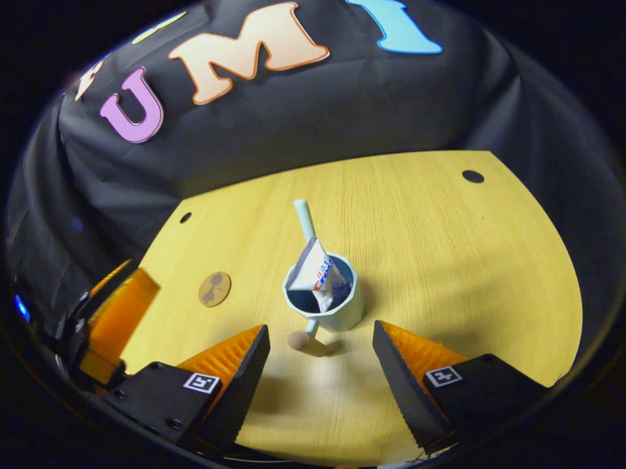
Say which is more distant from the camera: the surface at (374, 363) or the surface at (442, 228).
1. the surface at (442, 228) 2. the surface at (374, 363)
1.
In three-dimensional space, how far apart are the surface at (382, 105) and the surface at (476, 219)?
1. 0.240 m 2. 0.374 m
2.
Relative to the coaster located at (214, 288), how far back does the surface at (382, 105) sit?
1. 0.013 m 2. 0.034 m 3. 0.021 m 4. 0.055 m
4.
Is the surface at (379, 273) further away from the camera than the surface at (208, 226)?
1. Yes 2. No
2.
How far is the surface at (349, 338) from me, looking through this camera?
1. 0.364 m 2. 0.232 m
2.
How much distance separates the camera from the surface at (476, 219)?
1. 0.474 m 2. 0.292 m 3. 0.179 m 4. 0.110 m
2.
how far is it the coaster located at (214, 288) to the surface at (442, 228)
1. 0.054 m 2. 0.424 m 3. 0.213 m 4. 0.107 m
2.
